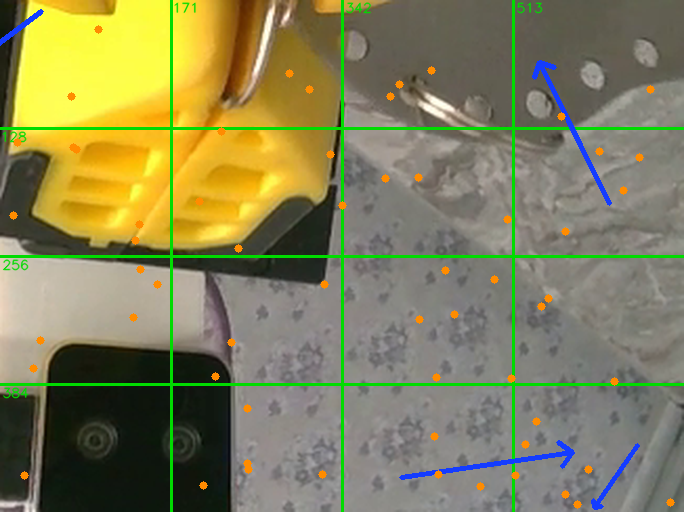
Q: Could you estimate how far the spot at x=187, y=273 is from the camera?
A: about 19.1 cm
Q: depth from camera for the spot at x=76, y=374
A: about 16.9 cm
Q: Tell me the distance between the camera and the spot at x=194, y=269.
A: about 18.0 cm
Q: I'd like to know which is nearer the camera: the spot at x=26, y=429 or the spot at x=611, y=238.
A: the spot at x=26, y=429
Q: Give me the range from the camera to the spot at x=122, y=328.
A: about 18.1 cm
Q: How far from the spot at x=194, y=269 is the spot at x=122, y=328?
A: about 2.1 cm
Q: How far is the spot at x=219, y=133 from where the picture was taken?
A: about 11.2 cm
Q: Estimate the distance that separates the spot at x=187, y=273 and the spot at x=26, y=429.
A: about 5.1 cm
